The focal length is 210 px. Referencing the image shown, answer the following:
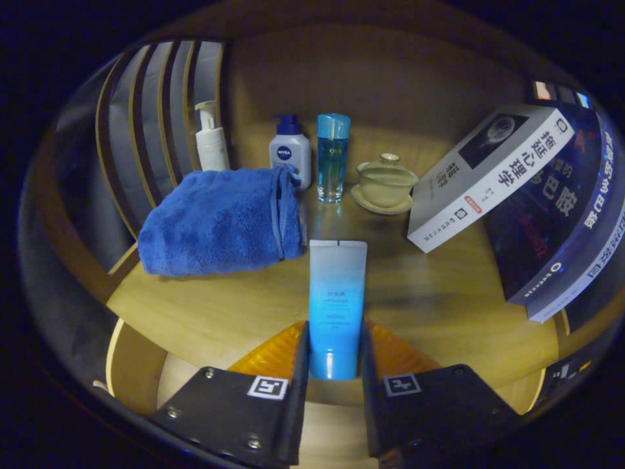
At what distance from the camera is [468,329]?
0.427ft

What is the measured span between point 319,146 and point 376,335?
0.23 metres

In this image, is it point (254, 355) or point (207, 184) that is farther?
point (207, 184)

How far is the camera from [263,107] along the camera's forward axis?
0.924 feet

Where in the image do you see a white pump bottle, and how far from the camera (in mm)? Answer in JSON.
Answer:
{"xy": [211, 140], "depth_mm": 251}

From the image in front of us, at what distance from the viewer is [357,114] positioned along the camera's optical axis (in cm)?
26.3

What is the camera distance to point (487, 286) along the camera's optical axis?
16.4 centimetres

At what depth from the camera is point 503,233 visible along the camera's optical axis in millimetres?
191

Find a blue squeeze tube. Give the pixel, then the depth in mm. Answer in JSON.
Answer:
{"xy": [336, 306], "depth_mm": 122}

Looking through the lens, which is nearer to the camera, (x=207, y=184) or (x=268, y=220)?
(x=268, y=220)

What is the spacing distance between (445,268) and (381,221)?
105mm

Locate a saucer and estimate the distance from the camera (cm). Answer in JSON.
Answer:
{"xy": [379, 206], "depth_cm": 25.6}

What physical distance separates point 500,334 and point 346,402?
157 mm

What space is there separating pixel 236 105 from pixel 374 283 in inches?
14.75

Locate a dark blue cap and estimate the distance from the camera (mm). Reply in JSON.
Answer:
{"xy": [288, 126], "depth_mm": 247}

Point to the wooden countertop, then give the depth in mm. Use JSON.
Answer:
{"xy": [435, 306], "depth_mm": 156}

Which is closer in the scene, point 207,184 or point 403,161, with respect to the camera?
point 207,184

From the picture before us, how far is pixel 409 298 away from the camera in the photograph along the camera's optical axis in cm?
16.6

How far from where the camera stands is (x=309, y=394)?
0.10 m

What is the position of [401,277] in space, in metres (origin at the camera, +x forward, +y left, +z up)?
(0.186, -0.084, -0.047)

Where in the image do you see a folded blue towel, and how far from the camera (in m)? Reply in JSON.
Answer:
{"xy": [220, 221], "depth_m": 0.166}

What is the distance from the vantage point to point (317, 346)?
117 mm

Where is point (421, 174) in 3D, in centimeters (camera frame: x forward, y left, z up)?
(30.2, -17.4, 11.5)
